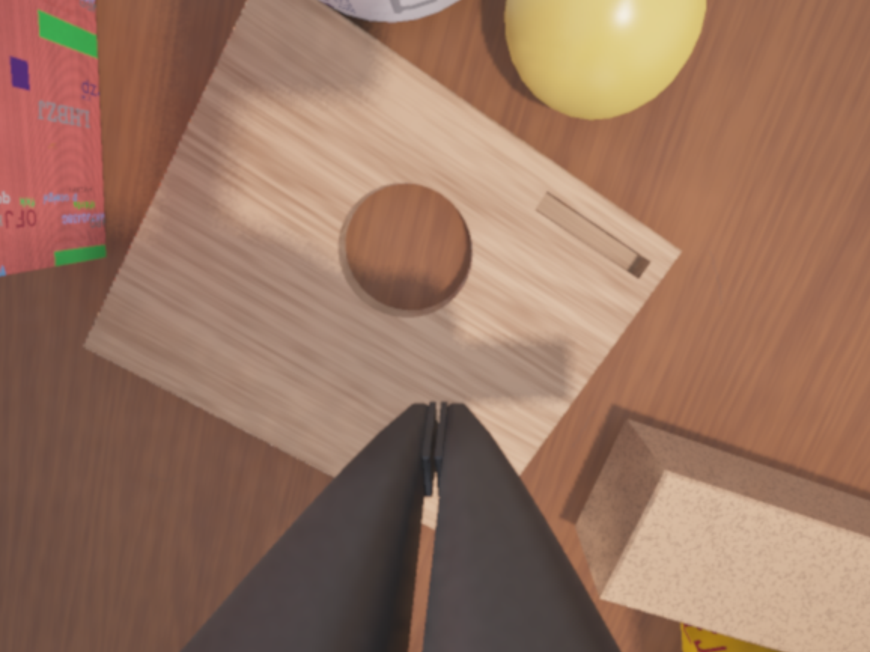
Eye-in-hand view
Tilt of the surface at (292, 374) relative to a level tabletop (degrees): 0°
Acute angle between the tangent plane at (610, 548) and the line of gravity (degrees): 0°
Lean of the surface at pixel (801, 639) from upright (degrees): 90°
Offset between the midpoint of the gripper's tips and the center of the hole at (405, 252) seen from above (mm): 35 mm
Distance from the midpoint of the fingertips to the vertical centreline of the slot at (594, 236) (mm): 56 mm
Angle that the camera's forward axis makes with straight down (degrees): 15°
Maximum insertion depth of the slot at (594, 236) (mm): 7 mm
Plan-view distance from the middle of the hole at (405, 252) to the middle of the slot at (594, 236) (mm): 51 mm
